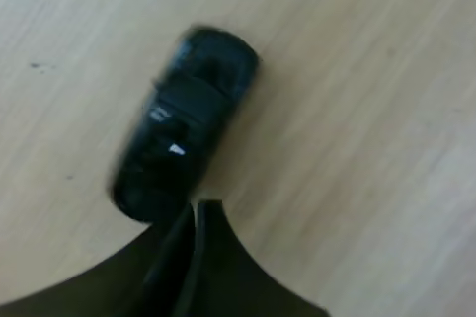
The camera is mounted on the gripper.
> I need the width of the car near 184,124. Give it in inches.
1.1
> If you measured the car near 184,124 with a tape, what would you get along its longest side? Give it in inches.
2.7
